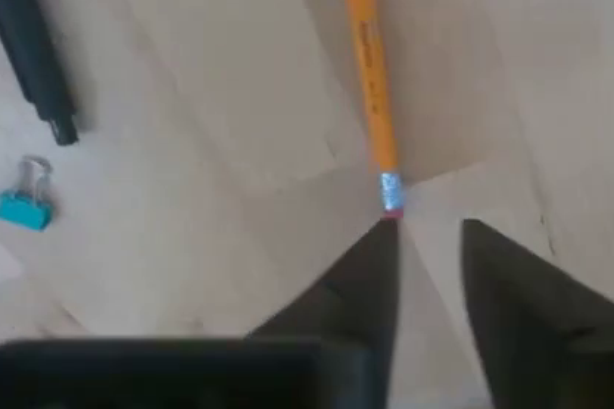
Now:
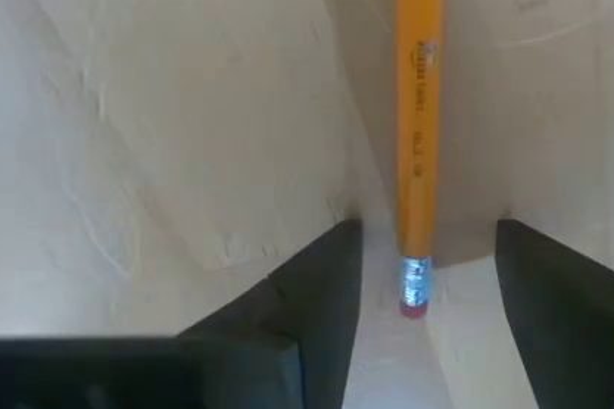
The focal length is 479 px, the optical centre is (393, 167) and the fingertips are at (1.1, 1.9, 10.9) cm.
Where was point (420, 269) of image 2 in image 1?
[391, 180]
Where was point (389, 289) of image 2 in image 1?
[376, 200]
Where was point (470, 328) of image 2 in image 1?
[438, 229]
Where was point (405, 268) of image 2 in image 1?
[382, 182]
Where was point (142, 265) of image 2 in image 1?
[217, 197]
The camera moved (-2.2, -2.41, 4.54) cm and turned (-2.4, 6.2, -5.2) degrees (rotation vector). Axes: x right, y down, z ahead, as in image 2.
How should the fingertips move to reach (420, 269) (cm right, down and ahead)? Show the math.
In image 1: (391, 180)
Lens distortion: small
Without the rotation = (391, 180) rotated by (2.4, -6.2, 5.2) degrees = (339, 157)
Disparity in y = 157 - 269 = -112 px
Pixels from centre = 157 - 167 = -10 px
Depth = (focal length · move down - pixels from centre · move ahead) / disparity = (479 · (-2.41) - (-10) · 4.54) / (-112) = (-1154.39 - (-45.4)) / (-112) = -1108.99 / (-112) = 9.9 cm
Right of the camera = (x - centre x) · depth / focal length = (420 - 393) · 9.9 / 479 = 0.6 cm
Down from the camera = (y - centre y) · depth / focal length = (269 - 167) · 9.9 / 479 = 2.1 cm
Offset = (right, down, depth) - fingertips = (0.6, 2.1, 9.9) - (1.1, 1.9, 10.9) = (-0.5, 0.2, -1.0) cm
Between the fingers? yes
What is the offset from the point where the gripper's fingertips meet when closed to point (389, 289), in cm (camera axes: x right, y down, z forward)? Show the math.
In image 1: (376, 200)
Lens distortion: small
Without the rotation = (376, 200) rotated by (2.4, -6.2, 5.2) degrees = (322, 176)
Disparity in y = 176 - 289 = -113 px
Pixels from centre = 176 - 167 = 9 px
Depth = (focal length · move down - pixels from centre · move ahead) / disparity = (479 · (-2.41) - 9 · 4.54) / (-113) = (-1154.39 - 40.86) / (-113) = -1195.25 / (-113) = 10.6 cm
Right of the camera = (x - centre x) · depth / focal length = (389 - 393) · 10.6 / 479 = -0.1 cm
Down from the camera = (y - centre y) · depth / focal length = (289 - 167) · 10.6 / 479 = 2.7 cm
Offset = (right, down, depth) - fingertips = (-0.1, 2.7, 10.6) - (1.1, 1.9, 10.9) = (-1.2, 0.8, -0.3) cm
Between the fingers? yes
